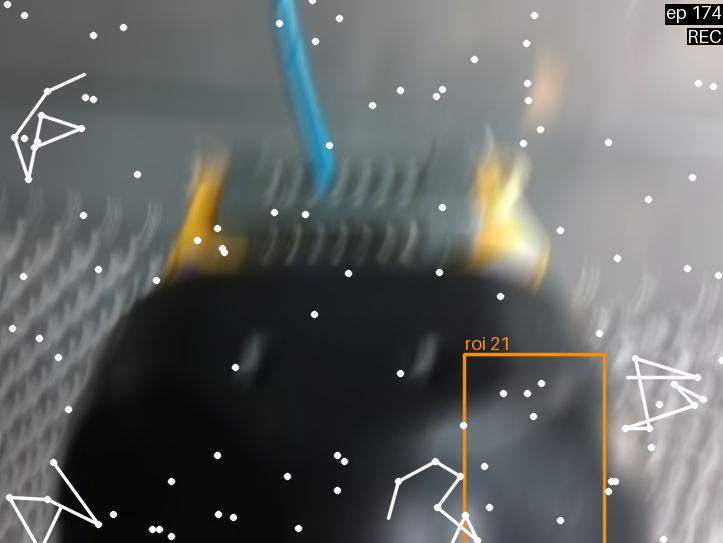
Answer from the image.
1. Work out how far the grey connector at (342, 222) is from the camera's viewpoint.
about 12.2 centimetres
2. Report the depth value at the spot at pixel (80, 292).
about 31.5 centimetres
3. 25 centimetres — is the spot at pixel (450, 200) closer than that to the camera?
yes
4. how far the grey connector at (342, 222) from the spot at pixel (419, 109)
about 13.7 centimetres
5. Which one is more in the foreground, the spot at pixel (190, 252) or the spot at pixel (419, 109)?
the spot at pixel (190, 252)
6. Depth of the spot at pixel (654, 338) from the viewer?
about 25.7 centimetres
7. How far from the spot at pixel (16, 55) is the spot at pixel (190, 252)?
about 21.0 centimetres
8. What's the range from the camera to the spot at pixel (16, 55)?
about 27.8 centimetres
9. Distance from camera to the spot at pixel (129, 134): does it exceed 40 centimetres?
no
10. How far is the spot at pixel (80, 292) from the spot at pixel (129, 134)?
about 8.5 centimetres
